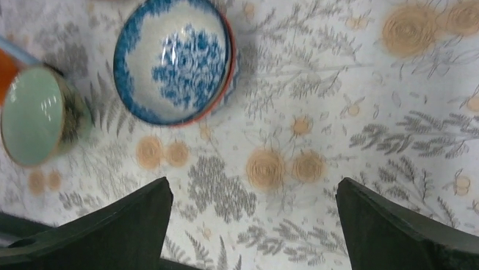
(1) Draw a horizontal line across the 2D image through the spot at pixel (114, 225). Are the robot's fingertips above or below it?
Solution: In the 2D image, the robot's fingertips are above the spot at pixel (114, 225).
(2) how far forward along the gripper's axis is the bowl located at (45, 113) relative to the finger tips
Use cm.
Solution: About 20.8 centimeters along the axis.
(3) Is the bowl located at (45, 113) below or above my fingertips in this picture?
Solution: In the picture, the bowl located at (45, 113) is above the fingertips.
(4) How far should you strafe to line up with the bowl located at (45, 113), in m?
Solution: Something like 0.267 meters left.
